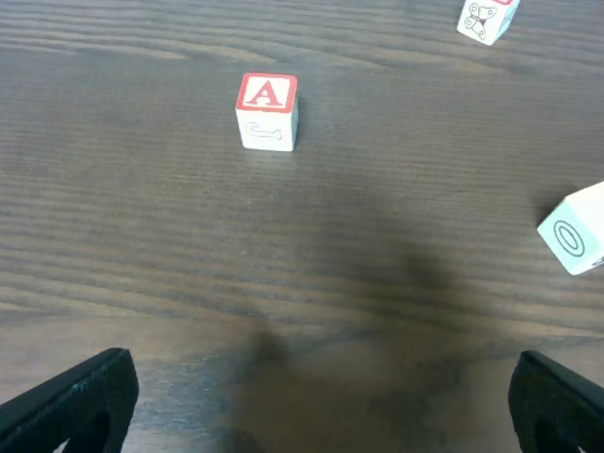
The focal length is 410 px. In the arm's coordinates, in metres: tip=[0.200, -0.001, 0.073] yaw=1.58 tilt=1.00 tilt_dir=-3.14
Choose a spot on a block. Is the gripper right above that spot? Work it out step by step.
Block: at (598, 224)
Where the gripper would land: (312, 416)
Offset right in the picture ≈ 0.127 m
Offset up in the picture ≈ 0.076 m
Picture right, in the arm's axes = (cos(yaw), sin(yaw)) = (cos(1.58), sin(1.58)) = (-0.009, 1.000)
Picture up, in the arm's axes = (-sin(yaw), cos(yaw)) = (-1.000, -0.009)
Move = offset right * picture right + offset up * picture up = 0.127 * (-0.009, 1.000) + 0.076 * (-1.000, -0.009) = (-0.077, 0.126) m
New position = tip + move = (0.200, -0.001) + (-0.077, 0.126) = (0.123, 0.125) m
Distance to move = sqrt((-0.077)^2 + 0.126^2) = 0.148 m
Lined up (within 0.02 m)? 0.148 >= 0.02, so no
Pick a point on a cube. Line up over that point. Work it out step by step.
Cube: at (486, 18)
Where the gripper would land: (312, 416)
Offset right in the picture ≈ 0.115 m
Offset up in the picture ≈ 0.250 m
Picture right, in the arm's axes = (cos(yaw), sin(yaw)) = (cos(1.58), sin(1.58)) = (-0.009, 1.000)
Picture up, in the arm's axes = (-sin(yaw), cos(yaw)) = (-1.000, -0.009)
Move = offset right * picture right + offset up * picture up = 0.115 * (-0.009, 1.000) + 0.250 * (-1.000, -0.009) = (-0.251, 0.113) m
New position = tip + move = (0.200, -0.001) + (-0.251, 0.113) = (-0.051, 0.112) m
Distance to move = sqrt((-0.251)^2 + 0.113^2) = 0.275 m
Lined up already (within 0.02 m)? 0.275 >= 0.02, so no
